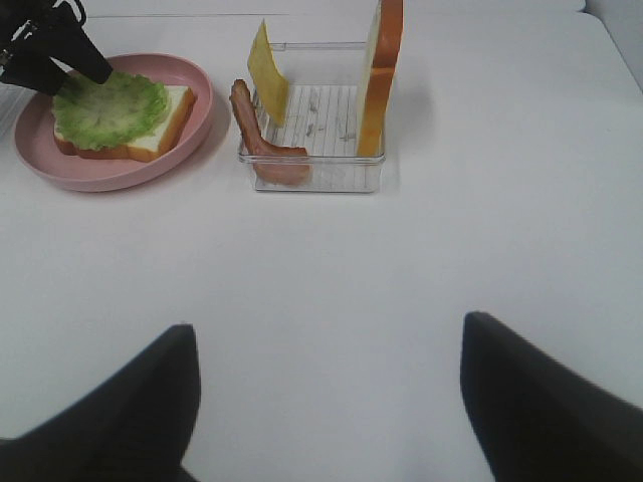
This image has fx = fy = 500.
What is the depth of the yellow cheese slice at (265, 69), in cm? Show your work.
Physical size ≈ 9.2 cm
Edge pixels: (254, 38), (285, 121)
Size in the image = √((285 − 254)² + (121 − 38)²) = 89 px
Distance from the camera = focal length × physical size / size in the image = 500 × 9.2 / 89 = 51.7 cm
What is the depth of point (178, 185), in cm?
49.5
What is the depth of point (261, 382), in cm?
36.0
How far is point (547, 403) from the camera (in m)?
0.08
